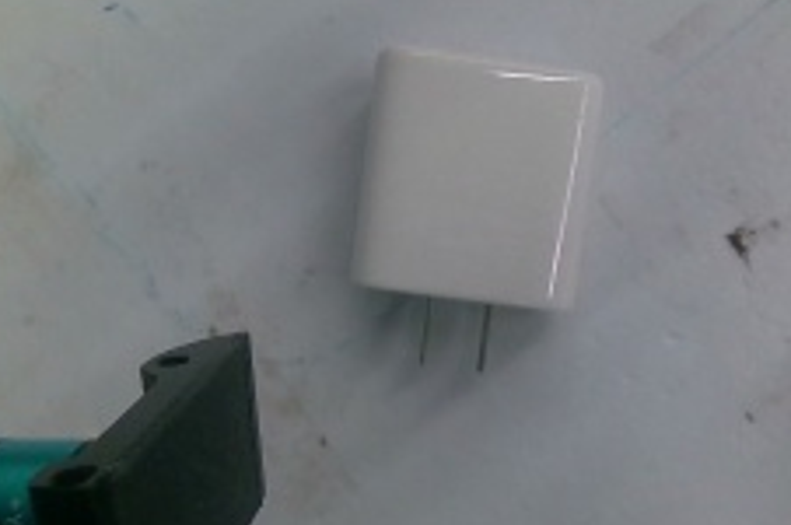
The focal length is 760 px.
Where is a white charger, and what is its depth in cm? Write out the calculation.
Pixel: (477, 187)
Endpoints: (363, 197), (582, 226)
Span in pixels = sqrt((582 - 363)^2 + (226 - 197)^2) = 221 px
Actual span ≈ 4.4 cm
Distance = focal length * actual span / span in pixels = 760 * 4.4 / 221 = 15.1 cm
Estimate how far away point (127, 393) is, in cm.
18.1
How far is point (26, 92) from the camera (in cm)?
17.2
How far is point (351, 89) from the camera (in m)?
0.175
